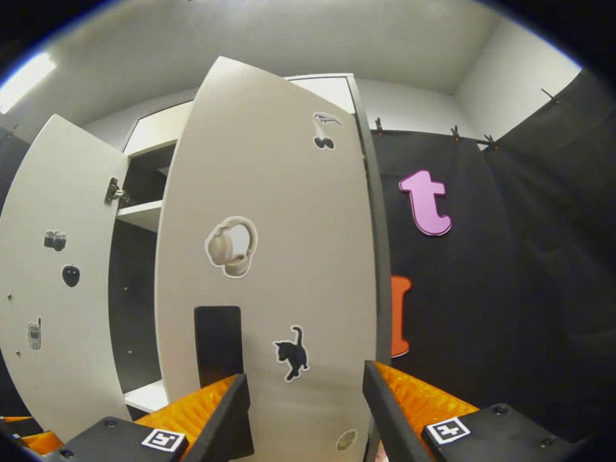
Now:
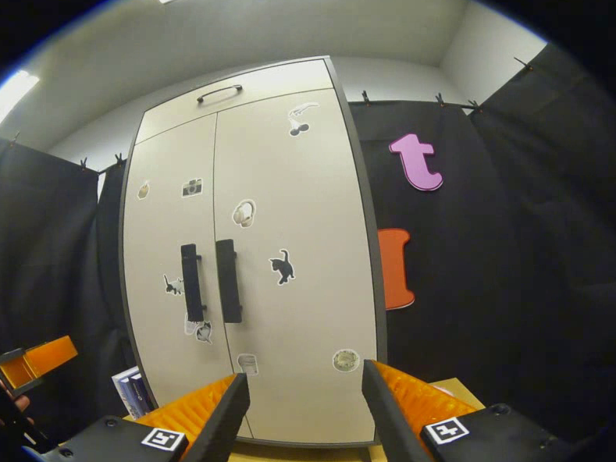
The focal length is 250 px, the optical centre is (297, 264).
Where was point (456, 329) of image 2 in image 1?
[448, 381]
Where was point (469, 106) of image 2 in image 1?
[485, 141]
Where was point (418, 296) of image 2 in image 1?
[413, 346]
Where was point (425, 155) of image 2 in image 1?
[436, 196]
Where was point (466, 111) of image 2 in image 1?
[481, 147]
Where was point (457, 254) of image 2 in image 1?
[458, 304]
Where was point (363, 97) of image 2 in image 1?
[376, 125]
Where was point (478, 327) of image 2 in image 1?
[470, 378]
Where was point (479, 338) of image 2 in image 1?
[471, 389]
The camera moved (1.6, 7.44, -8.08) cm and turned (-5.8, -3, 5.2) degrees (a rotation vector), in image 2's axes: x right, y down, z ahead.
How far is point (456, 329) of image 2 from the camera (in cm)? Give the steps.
Match in image 1: (448, 381)
Lens distortion: too large to triangulate
Estimated depth ≈ 79.6 cm
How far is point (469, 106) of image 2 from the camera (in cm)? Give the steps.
Match in image 1: (485, 141)
Lens distortion: too large to triangulate
Estimated depth ≈ 75.8 cm
